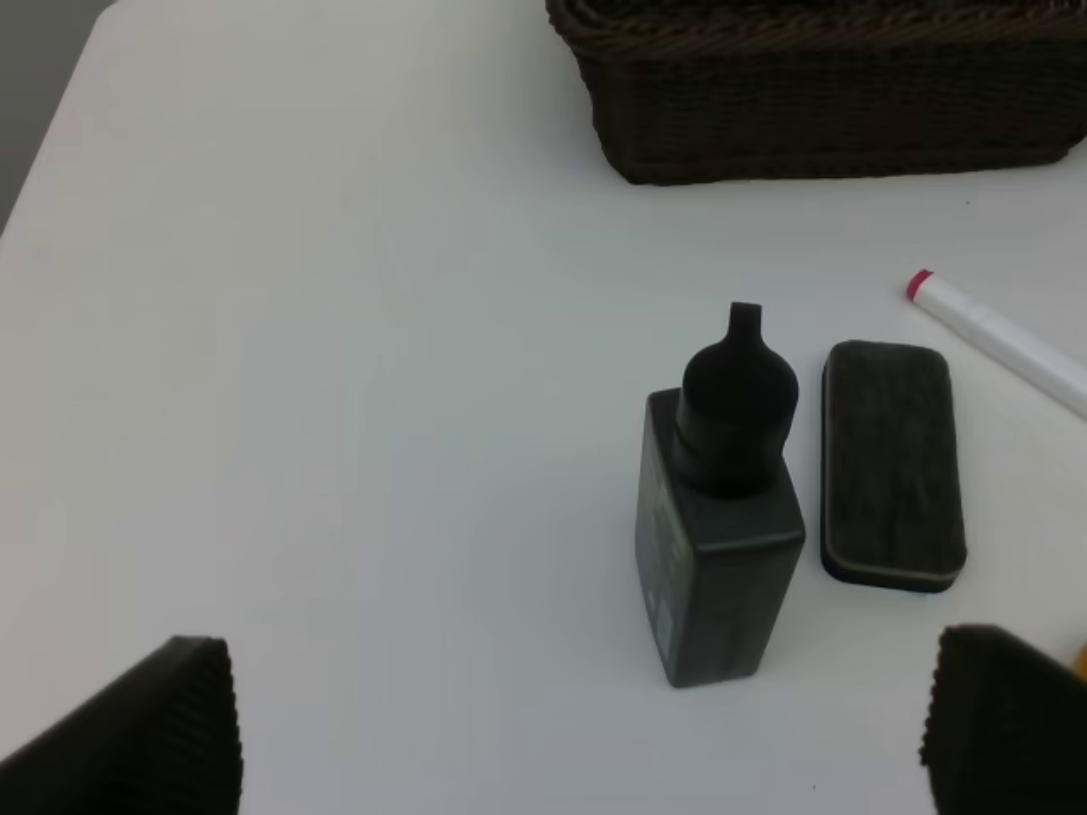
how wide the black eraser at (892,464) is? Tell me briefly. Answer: Best guess: 0.052 m.
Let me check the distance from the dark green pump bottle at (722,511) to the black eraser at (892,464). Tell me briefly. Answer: roughly 0.137 m
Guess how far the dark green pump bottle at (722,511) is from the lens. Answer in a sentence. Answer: Its depth is about 0.300 m.
